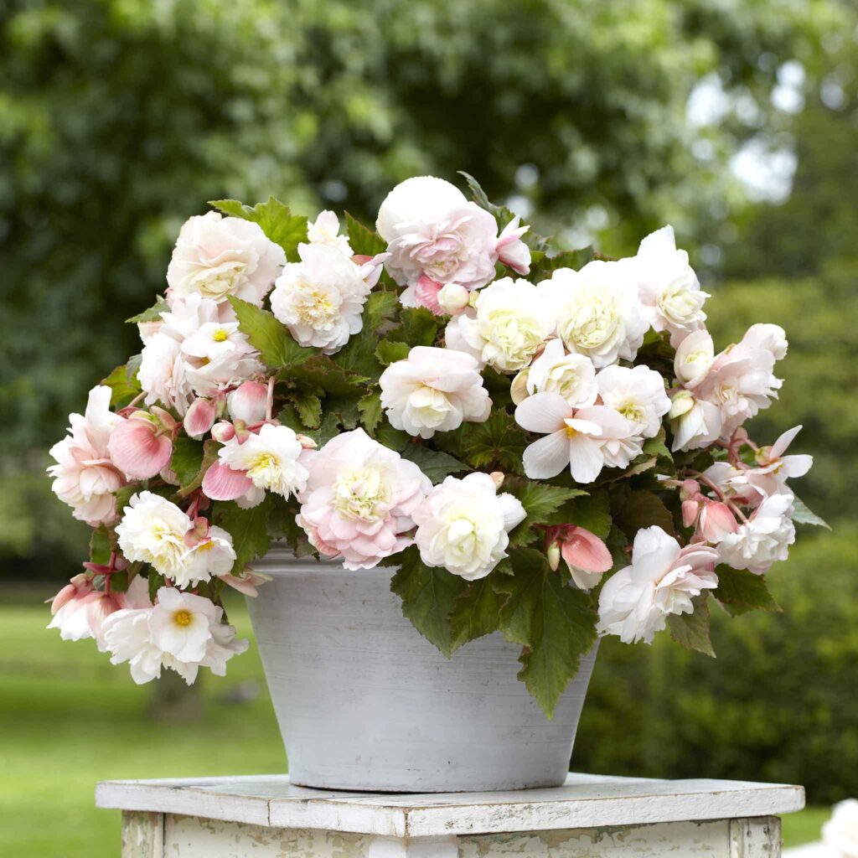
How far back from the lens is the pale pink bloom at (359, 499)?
Roughly 1.171 m
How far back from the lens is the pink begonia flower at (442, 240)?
Roughly 1.273 m
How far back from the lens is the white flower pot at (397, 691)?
Roughly 1.258 m
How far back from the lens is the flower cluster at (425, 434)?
Roughly 1.213 m
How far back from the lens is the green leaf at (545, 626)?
Roughly 1.207 m
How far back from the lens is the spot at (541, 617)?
Roughly 1.208 m
